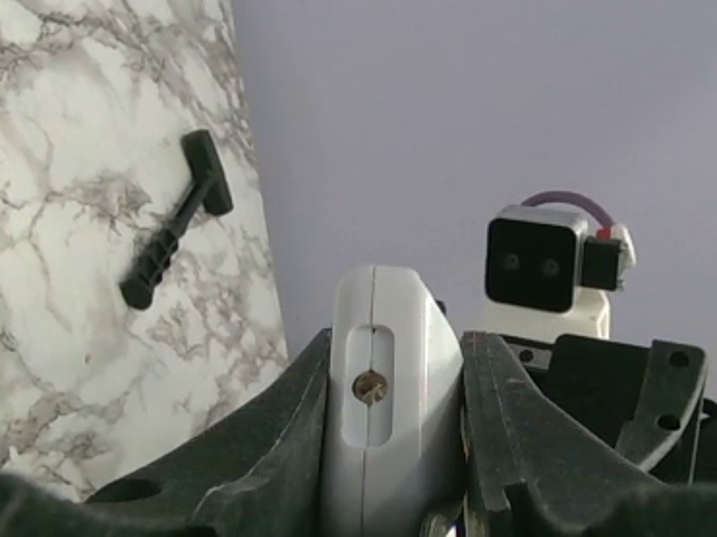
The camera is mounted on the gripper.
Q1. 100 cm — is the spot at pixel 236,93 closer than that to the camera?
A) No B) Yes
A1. B

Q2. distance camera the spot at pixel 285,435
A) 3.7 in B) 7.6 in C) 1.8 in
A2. A

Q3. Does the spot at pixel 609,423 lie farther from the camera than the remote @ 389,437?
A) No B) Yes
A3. B

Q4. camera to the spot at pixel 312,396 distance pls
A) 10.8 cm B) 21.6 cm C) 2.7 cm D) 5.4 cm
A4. A

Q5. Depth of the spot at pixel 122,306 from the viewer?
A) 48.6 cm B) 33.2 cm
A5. A

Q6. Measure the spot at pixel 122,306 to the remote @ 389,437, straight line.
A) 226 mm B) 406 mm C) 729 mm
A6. B

